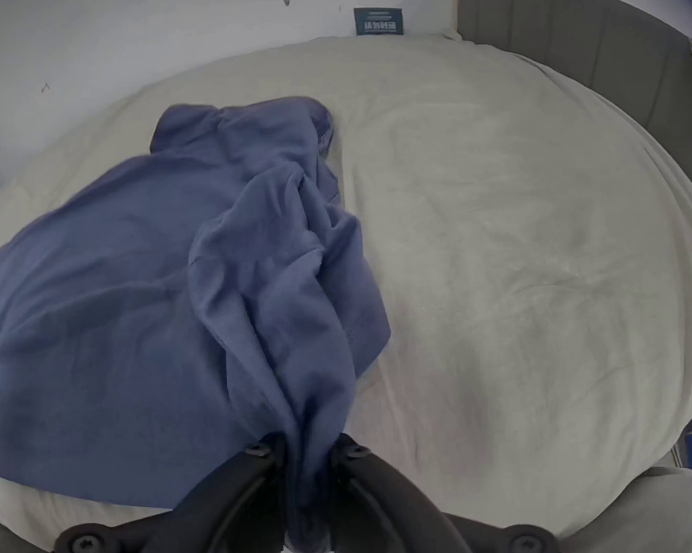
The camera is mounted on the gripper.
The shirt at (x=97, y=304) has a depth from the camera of 150 mm.
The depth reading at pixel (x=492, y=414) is 122 mm.
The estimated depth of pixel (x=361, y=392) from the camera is 131 mm.
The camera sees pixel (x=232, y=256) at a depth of 153 mm.
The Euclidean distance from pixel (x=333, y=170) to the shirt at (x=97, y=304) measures 213 mm.
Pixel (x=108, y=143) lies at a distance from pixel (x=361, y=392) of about 583 mm.
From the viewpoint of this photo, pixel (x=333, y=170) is 229 mm away.
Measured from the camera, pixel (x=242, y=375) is 121 mm away.
